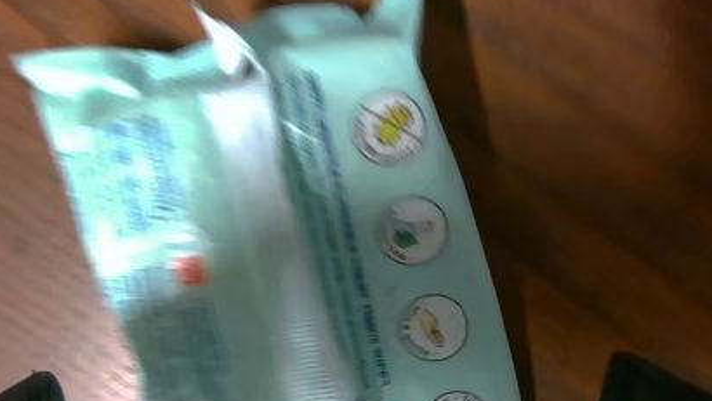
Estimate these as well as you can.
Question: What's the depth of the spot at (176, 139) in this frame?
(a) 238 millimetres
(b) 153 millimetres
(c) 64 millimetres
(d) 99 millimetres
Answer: d

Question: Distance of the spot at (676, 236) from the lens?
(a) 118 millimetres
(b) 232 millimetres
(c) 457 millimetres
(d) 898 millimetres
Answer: a

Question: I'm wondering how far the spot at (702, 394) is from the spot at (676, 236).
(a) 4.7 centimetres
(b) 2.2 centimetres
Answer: a

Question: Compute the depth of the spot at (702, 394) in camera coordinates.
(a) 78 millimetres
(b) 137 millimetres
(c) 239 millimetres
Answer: a

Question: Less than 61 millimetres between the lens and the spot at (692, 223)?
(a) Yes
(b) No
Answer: b

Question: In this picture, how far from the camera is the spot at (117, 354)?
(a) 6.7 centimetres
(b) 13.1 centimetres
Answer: b

